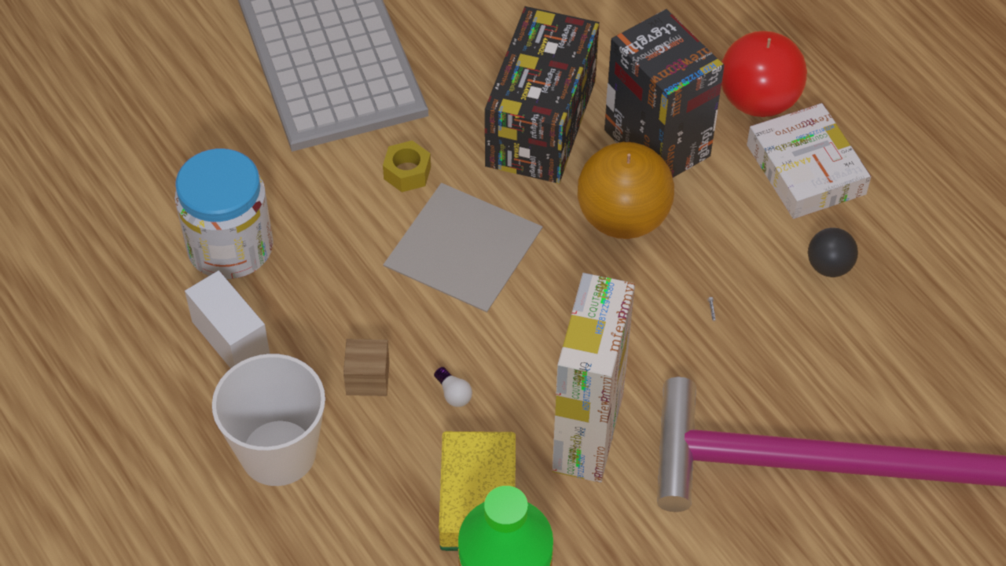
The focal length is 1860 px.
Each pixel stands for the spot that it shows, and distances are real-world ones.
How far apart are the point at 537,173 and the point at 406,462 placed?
12.21 inches

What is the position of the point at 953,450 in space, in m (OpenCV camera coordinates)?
(0.366, 0.136, 1.512)

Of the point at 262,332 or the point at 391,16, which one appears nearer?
the point at 262,332

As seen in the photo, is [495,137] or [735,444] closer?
[735,444]

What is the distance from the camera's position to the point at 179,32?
1771 mm

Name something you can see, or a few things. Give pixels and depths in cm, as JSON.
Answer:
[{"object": "bulb", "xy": [453, 387], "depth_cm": 151.8}, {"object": "jar", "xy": [223, 213], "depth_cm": 153.0}]

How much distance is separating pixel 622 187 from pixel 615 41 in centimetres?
12.9

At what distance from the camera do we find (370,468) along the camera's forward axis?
150.1cm

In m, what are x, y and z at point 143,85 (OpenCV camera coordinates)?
(-0.335, -0.184, 1.733)

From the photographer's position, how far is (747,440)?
1487 millimetres

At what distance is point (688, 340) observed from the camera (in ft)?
5.157

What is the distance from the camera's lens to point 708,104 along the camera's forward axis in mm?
1615

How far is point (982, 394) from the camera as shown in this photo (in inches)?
60.73

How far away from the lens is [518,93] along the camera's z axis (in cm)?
162.2

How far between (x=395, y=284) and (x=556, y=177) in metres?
0.179

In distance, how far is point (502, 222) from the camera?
164.0 cm

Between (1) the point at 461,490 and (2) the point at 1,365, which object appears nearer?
(1) the point at 461,490

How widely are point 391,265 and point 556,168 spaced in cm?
17.2
